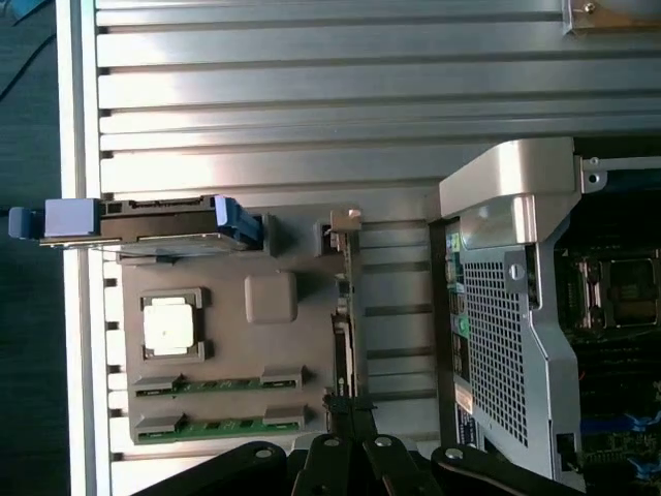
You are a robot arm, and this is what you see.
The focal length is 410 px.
the upright green card at 347,331 depth estimate:
299 mm
the point at 478,328 z-depth:
304 mm
the point at 571,321 range from camera:
367 mm
the point at 272,301 camera distance:
234 mm
lens-to-point at 529,339 distance:
230 mm
